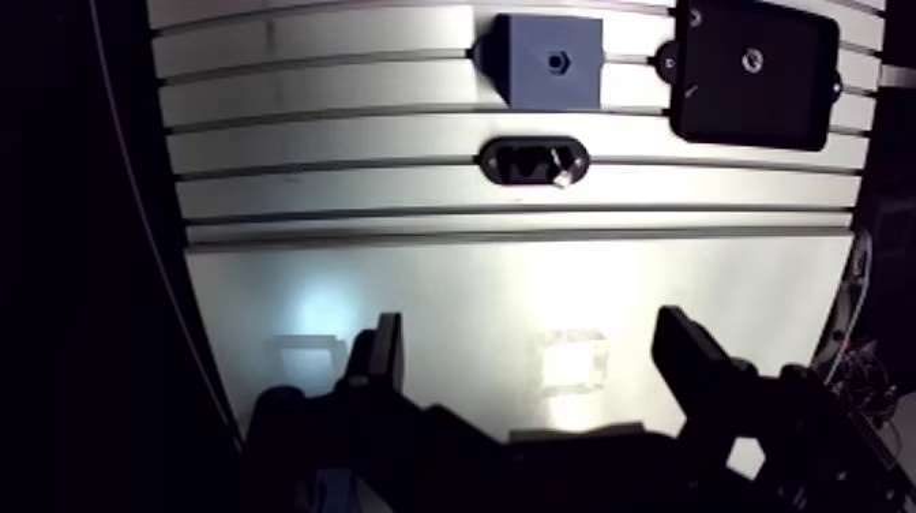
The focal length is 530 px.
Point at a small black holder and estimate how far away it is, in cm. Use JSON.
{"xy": [518, 161], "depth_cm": 47.5}
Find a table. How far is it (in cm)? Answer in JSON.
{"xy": [342, 135], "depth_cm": 47.1}
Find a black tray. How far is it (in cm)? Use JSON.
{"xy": [777, 101], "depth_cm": 44.8}
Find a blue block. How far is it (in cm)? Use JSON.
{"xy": [525, 83], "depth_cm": 38.4}
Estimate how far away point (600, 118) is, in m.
0.465
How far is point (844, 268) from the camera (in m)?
0.540
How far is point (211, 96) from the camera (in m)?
0.448
